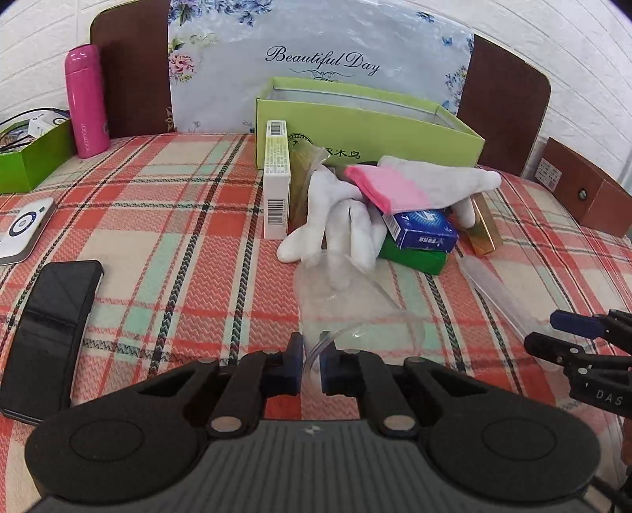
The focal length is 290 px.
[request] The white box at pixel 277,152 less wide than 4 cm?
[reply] yep
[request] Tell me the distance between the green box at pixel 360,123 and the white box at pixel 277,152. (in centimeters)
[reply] 11.9 cm
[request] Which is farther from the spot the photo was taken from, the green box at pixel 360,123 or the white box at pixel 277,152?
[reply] the green box
